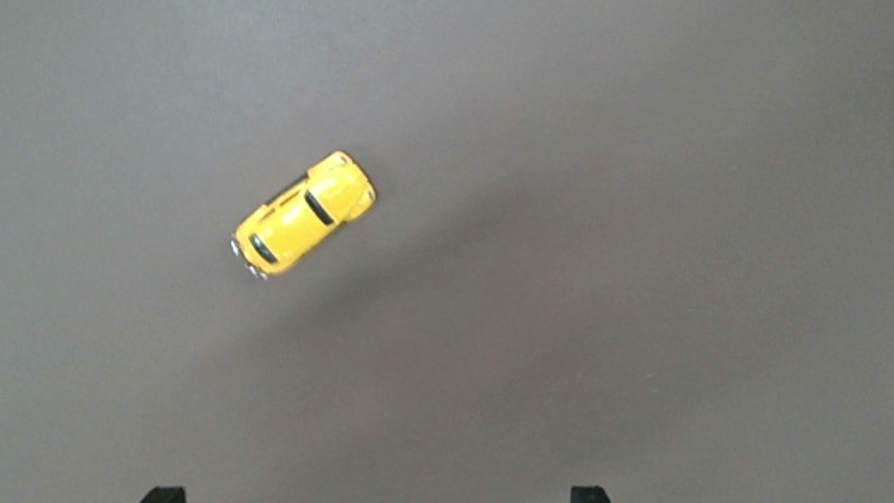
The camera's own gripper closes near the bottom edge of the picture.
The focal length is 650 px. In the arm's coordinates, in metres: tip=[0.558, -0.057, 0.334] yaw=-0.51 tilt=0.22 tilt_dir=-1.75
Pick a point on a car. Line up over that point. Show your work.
Car: at (302, 213)
Where the gripper would land: (372, 201)
Gap right in the image ≈ -0.049 m
Gap up in the image ≈ 0.000 m
Image right, in the arm's axes = (cos(yaw), sin(yaw)) = (cos(-0.51), sin(-0.51)) = (0.873, -0.488)
Image up, in the arm's axes = (-sin(yaw), cos(yaw)) = (0.488, 0.873)
Move = gap right · image right + gap up · image up = -0.049 · (0.873, -0.488) + 0.000 · (0.488, 0.873) = (-0.043, 0.024) m
New position = tip + move = (0.558, -0.057) + (-0.043, 0.024) = (0.515, -0.033) m
Distance to move = √((-0.043)² + 0.024²) = 0.049 m
Lined up before moving (within 0.02 m)? 0.049 ≥ 0.02, so no
